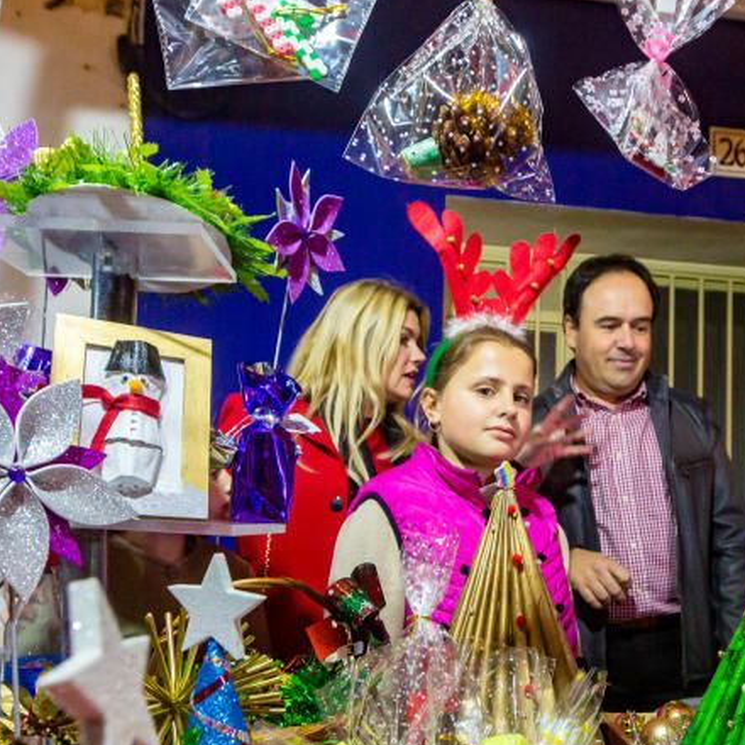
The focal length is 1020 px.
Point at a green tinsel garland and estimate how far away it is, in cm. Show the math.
Location: (148, 183)
Opposite edges: (36, 156), (273, 251)
Size in pixels = √((273 − 36)² + (251 − 156)²) = 255 px
Actual size ≈ 22.8 cm
Distance from the camera = focal length × actual size ÷ size in pixels = 1020 × 22.8 ÷ 255 = 91.2 cm
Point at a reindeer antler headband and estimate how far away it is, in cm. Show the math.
Location: (496, 285)
Opposite edges: (410, 222), (540, 292)
Size in pixels = √((540 − 410)² + (292 − 222)²) = 148 px
Actual size ≈ 21.3 cm
Distance from the camera = focal length × actual size ÷ size in pixels = 1020 × 21.3 ÷ 148 = 146.8 cm
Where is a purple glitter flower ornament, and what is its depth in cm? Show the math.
Location: (305, 236)
Opposite edges: (297, 163), (297, 302)
Size in pixels = 302 − 163 = 139 px
Actual size ≈ 17.4 cm
Distance from the camera = focal length × actual size ÷ size in pixels = 1020 × 17.4 ÷ 139 = 127.7 cm
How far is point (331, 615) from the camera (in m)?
1.107
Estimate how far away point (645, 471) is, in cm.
167.3
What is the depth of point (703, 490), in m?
1.707
